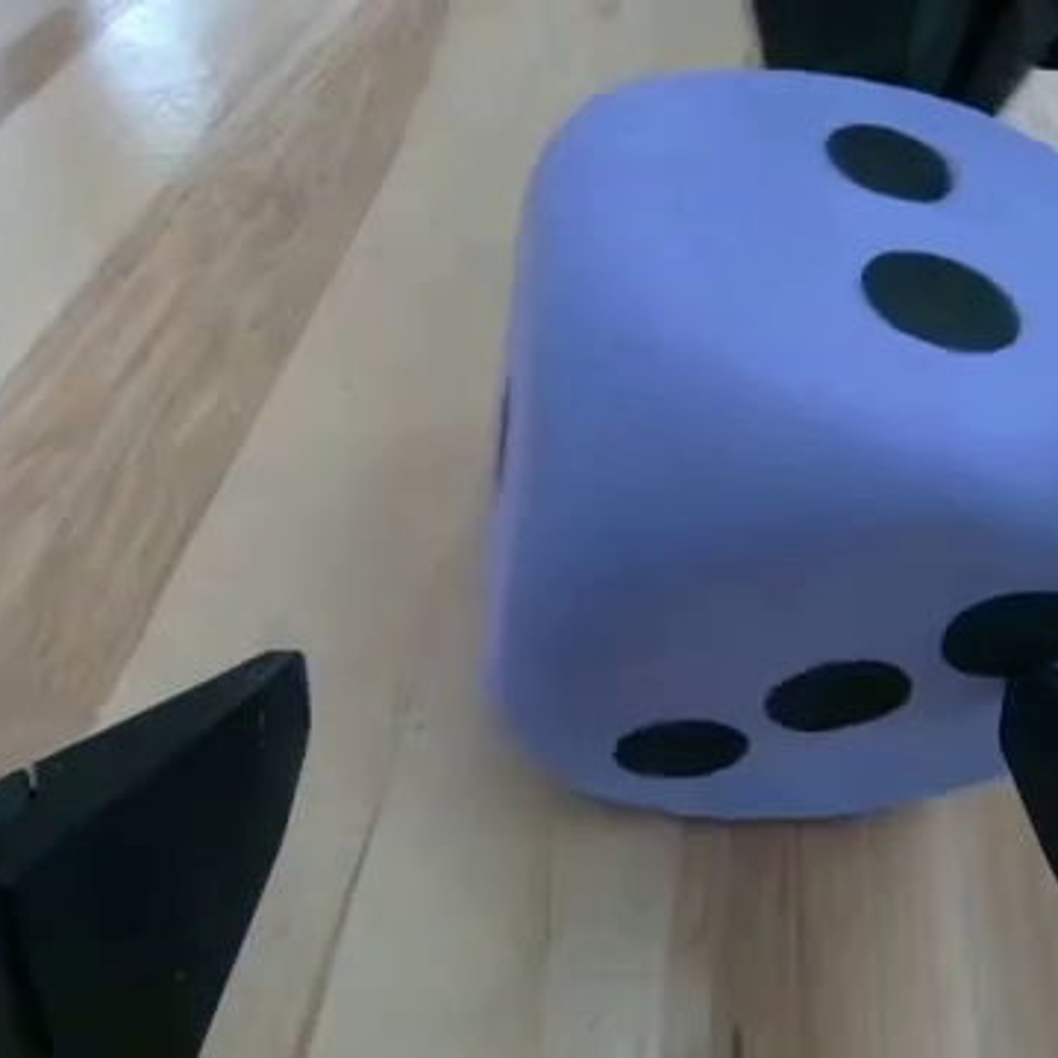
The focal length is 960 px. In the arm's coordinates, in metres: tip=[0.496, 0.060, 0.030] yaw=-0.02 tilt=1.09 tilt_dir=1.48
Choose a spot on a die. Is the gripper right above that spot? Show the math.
Die: at (868, 424)
Spot straight below the gripper: (662, 695)
Gap right in the picture ≈ 0.012 m
Gap up in the picture ≈ 0.007 m
Picture right, in the arm's axes = (cos(yaw), sin(yaw)) = (cos(-0.02), sin(-0.02)) = (1.000, -0.020)
Picture up, in the arm's axes = (-sin(yaw), cos(yaw)) = (0.020, 1.000)
Move = gap right × picture right + gap up × picture up = 0.012 × (1.000, -0.020) + 0.007 × (0.020, 1.000) = (0.012, 0.007) m
Goal = tip + move = (0.496, 0.060) + (0.012, 0.007) = (0.508, 0.067) m
Length of the move = √(0.012² + 0.007²) = 0.014 m
Lined up (within 0.02 m)? 0.014 < 0.02, so yes
